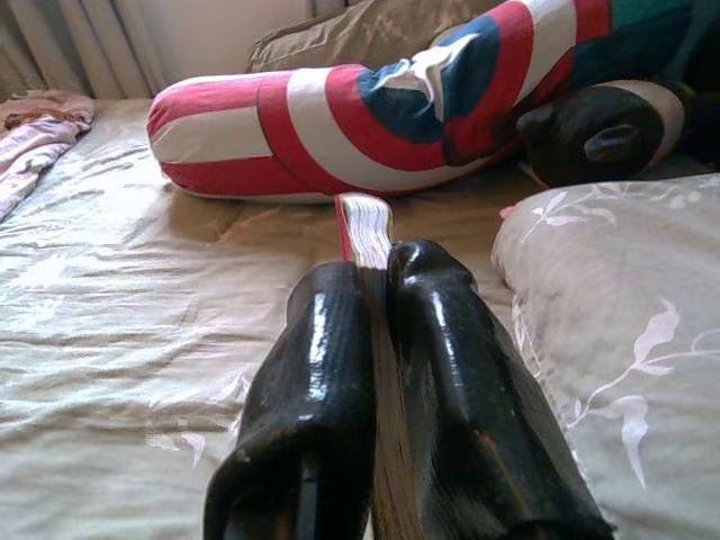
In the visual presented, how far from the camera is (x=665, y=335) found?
0.326 metres

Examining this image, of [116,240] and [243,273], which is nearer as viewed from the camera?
[243,273]

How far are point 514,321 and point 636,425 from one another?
0.631ft

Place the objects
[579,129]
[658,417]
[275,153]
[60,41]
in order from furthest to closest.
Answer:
[60,41] > [275,153] > [579,129] > [658,417]

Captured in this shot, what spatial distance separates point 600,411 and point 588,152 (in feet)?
1.189

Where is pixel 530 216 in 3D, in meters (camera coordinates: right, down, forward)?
(0.198, -0.056, 0.510)

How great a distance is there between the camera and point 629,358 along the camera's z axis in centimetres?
32.6

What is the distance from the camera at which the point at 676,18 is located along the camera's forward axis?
0.616m

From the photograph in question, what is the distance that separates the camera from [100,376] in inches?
18.45

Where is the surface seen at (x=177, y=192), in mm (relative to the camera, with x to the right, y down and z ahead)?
(-332, -135, 827)

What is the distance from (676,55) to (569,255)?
0.465 m

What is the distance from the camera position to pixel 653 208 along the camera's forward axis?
0.447 m

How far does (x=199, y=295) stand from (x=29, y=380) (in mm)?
195

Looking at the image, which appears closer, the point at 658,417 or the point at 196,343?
the point at 658,417

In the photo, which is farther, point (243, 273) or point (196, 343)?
point (243, 273)

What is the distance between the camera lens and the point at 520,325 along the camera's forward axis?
18.07 inches

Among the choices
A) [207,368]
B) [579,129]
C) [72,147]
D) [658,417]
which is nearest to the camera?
[658,417]

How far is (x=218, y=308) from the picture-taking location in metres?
0.551

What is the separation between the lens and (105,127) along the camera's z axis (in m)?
1.177

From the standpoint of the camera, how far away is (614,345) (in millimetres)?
341

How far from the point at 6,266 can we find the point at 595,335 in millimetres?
777

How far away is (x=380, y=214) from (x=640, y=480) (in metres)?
0.262

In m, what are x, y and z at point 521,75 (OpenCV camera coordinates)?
(0.229, -0.264, 0.619)
